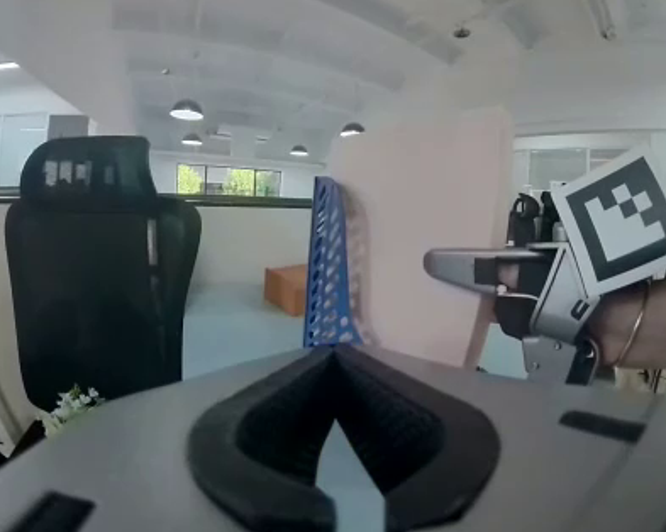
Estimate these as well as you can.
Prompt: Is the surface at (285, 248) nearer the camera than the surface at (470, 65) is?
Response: Yes

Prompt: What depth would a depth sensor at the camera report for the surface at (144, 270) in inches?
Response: 20.3

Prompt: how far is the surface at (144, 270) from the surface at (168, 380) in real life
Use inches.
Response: 11.5

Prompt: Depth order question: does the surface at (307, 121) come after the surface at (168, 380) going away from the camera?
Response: Yes

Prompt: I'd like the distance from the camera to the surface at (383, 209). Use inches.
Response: 10.8

